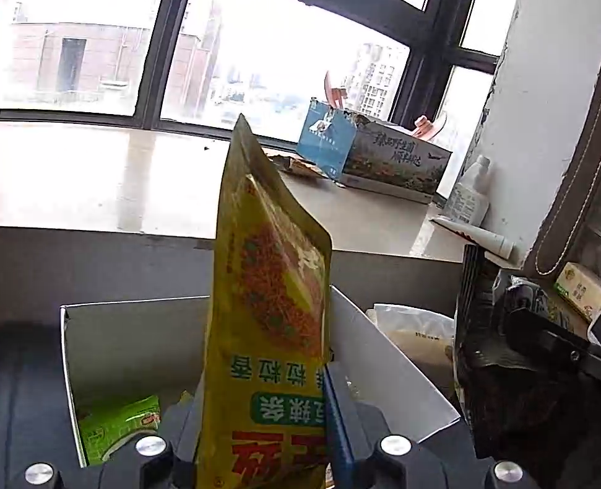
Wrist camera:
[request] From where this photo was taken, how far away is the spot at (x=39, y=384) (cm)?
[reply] 30.5 cm
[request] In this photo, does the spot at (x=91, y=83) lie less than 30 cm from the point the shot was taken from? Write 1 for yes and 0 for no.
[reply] 0
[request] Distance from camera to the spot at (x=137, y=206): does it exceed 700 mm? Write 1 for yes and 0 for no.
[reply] 0
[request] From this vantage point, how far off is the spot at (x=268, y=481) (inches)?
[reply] 3.5 in
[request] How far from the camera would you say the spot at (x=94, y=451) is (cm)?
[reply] 23.8 cm
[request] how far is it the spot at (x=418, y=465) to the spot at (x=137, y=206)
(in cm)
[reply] 44.6 cm
